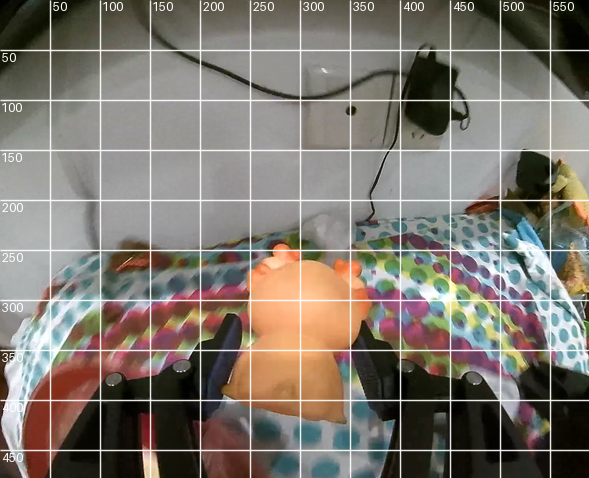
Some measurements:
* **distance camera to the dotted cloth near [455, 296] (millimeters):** 246
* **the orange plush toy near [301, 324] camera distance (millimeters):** 91
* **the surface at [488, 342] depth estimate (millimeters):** 200
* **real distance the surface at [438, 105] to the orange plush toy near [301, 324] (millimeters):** 207
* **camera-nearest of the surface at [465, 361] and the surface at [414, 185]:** surface at [465, 361]
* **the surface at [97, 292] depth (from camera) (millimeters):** 218
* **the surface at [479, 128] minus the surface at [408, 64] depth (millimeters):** 60
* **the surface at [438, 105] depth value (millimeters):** 161
